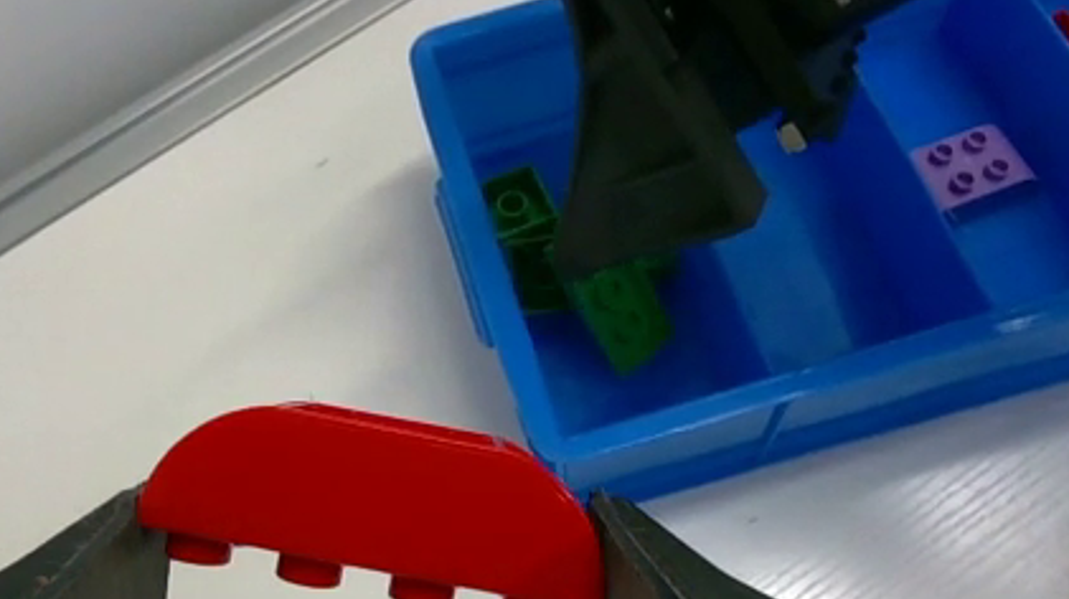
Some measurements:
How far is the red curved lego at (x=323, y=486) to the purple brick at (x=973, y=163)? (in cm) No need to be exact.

40 cm.

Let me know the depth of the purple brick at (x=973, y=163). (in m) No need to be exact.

0.42 m.

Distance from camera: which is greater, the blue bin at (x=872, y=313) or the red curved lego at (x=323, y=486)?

The blue bin.

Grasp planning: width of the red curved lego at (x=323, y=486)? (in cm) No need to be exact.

2 cm.

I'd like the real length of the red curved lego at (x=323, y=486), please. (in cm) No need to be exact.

6 cm.

